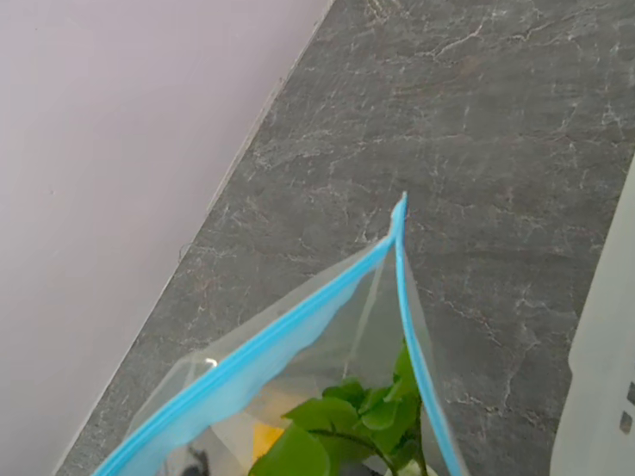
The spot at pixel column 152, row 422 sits 5.4in from the camera.
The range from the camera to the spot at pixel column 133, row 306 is 25.0in.
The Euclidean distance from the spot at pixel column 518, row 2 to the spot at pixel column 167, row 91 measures 13.9in.
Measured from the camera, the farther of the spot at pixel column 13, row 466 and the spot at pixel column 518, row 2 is the spot at pixel column 13, row 466.
